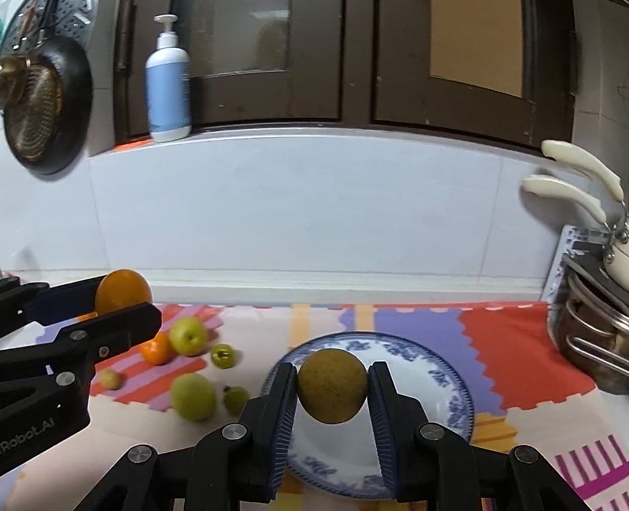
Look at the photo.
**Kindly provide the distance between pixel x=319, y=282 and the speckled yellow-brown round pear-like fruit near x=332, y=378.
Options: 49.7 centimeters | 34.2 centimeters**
34.2 centimeters

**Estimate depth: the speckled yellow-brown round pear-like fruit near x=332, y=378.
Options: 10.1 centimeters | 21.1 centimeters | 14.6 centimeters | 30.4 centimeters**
10.1 centimeters

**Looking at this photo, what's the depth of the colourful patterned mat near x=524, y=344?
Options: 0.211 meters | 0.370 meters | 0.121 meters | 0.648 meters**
0.370 meters

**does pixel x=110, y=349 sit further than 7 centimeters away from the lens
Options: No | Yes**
Yes

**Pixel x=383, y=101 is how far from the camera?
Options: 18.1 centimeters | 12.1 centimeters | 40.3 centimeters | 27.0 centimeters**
40.3 centimeters

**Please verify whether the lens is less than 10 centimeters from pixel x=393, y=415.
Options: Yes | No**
Yes

